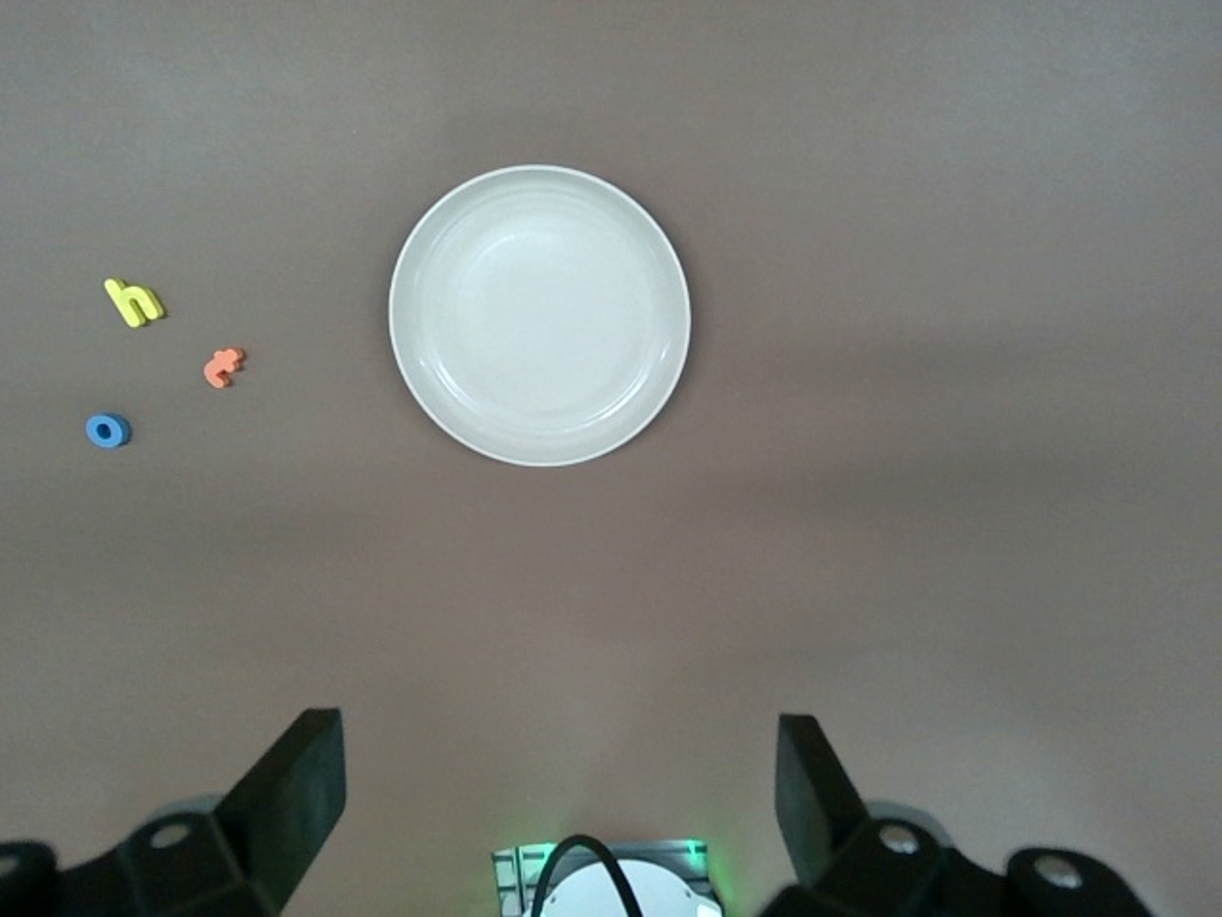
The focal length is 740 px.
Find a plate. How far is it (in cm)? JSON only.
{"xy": [541, 310], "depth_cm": 50.3}
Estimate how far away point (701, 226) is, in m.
0.491
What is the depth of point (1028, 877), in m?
0.095
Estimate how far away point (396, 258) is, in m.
0.496
